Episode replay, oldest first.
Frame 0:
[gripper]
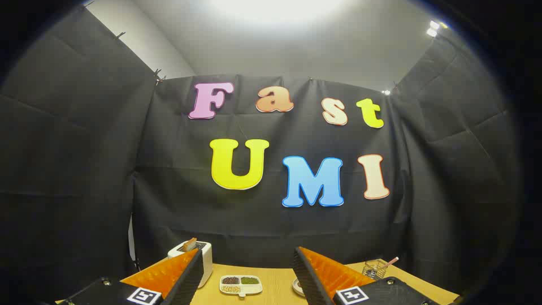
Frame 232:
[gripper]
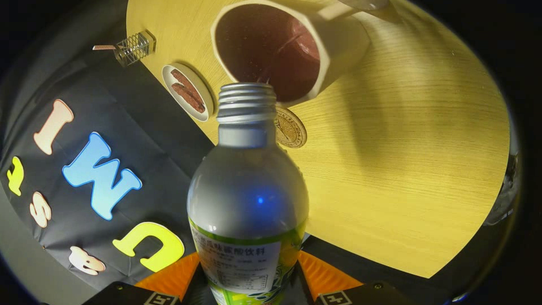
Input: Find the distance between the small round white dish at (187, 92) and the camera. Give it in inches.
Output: 16.2 inches
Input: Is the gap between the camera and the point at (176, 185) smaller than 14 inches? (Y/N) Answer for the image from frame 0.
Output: N
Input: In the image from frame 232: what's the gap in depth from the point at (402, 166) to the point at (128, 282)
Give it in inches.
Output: 11.0 inches
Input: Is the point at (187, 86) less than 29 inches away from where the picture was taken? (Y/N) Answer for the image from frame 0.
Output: N
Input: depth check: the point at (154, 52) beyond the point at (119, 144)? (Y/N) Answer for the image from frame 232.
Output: N
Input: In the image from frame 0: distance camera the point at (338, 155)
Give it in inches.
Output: 37.8 inches
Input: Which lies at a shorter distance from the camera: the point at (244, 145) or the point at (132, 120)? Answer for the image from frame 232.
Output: the point at (244, 145)
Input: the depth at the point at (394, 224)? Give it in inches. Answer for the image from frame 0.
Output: 32.4 inches
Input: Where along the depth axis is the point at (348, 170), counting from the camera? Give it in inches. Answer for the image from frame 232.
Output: 10.9 inches
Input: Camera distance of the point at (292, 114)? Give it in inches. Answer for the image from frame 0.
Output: 40.8 inches
